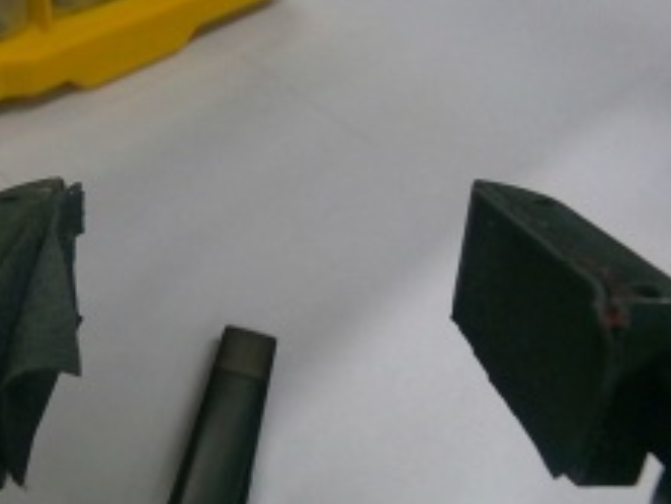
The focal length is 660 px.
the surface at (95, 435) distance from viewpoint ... 16 cm.
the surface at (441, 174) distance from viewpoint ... 26 cm.
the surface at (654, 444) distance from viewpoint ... 8 cm.
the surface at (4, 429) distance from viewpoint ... 8 cm.
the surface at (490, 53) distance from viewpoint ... 33 cm.
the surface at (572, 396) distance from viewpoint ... 9 cm.
